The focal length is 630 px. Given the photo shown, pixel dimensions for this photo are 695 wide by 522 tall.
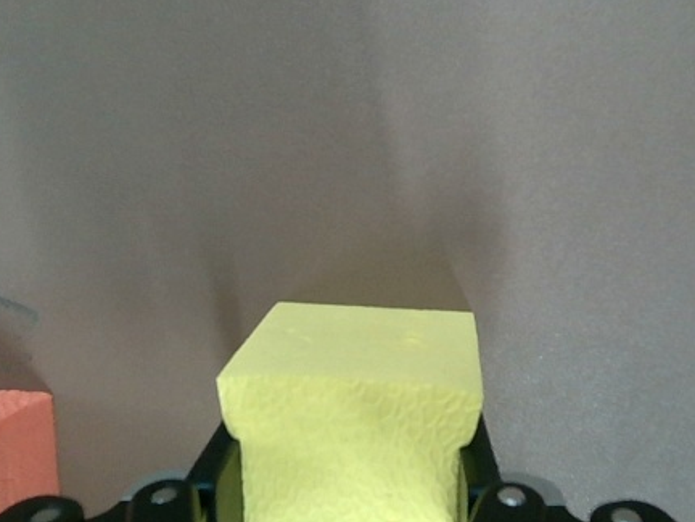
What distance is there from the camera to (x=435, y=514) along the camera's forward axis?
0.451ft

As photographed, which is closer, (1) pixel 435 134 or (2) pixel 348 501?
(2) pixel 348 501

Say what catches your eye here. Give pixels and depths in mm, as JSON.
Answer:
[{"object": "yellow cube", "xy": [353, 432], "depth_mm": 136}]

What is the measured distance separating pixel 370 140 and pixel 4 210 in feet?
0.390

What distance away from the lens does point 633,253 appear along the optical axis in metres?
0.181

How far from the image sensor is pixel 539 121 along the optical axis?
178 millimetres

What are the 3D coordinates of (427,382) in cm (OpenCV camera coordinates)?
(1.7, 2.6, 13.4)

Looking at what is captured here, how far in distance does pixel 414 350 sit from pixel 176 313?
0.086m

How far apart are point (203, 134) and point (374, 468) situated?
111 mm

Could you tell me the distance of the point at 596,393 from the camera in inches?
7.46

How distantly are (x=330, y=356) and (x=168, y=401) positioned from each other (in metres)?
0.085

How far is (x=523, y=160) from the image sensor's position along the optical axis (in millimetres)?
181

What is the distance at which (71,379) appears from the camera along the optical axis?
21.1 cm

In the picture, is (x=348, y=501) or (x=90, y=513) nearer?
(x=348, y=501)

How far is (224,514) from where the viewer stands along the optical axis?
13.4 cm

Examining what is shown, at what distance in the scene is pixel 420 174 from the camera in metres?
0.186

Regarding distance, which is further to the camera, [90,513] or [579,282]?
[90,513]

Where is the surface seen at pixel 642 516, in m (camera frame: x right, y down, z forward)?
(0.051, 0.044, 0.105)
